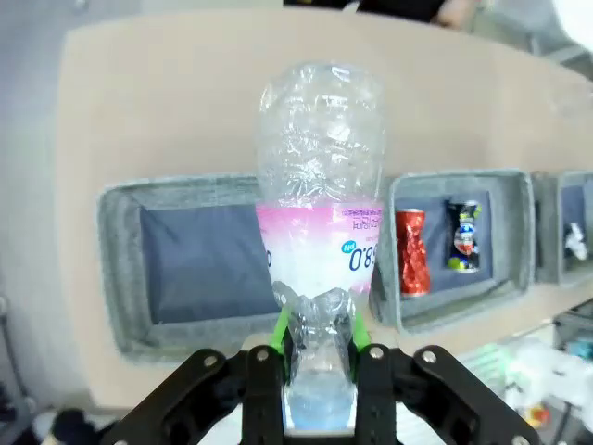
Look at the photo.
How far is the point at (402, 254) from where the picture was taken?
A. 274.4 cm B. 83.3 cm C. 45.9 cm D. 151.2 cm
C

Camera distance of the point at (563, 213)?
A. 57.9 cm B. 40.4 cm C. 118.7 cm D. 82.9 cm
A

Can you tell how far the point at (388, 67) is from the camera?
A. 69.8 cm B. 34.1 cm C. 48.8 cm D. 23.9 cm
C

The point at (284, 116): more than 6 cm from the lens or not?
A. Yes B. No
A

